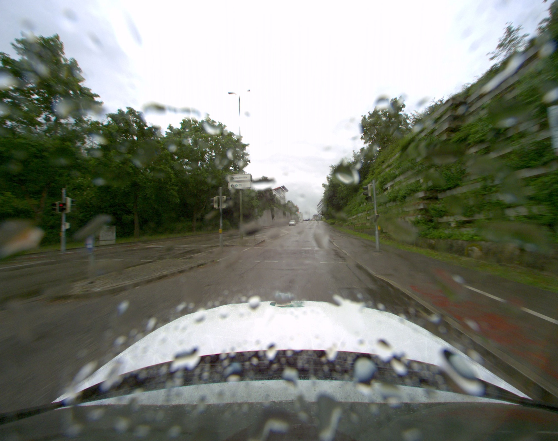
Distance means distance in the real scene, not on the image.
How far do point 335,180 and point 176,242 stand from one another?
3274 centimetres

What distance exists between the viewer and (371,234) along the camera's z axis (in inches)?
671

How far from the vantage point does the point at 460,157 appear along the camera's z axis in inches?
374

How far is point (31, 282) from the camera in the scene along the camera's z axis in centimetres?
583

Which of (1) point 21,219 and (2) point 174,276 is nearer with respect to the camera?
(2) point 174,276

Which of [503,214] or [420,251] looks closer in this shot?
[503,214]

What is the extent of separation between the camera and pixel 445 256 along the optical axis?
24.4 ft

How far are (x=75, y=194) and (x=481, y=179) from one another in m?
29.4

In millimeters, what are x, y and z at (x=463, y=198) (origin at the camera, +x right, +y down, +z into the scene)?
(7403, -890, 8367)

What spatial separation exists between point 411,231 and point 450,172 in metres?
3.25

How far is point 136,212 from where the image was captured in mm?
19071

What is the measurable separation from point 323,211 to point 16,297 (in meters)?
72.6

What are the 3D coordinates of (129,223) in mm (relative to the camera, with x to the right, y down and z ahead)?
(-15958, 333, 23102)

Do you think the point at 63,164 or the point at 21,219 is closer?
the point at 63,164

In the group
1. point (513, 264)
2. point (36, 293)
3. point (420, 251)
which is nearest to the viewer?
point (36, 293)

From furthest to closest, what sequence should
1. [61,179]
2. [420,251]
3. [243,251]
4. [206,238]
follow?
[206,238] > [61,179] > [243,251] > [420,251]

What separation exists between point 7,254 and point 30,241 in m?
5.10

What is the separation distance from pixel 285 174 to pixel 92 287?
36.6 ft

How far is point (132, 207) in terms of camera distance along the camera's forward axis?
1903cm

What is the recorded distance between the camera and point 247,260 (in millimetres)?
8345

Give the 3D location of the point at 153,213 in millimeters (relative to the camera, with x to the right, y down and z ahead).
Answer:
(-14231, -742, 24480)

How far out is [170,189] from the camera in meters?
19.7

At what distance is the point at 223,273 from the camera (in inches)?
253
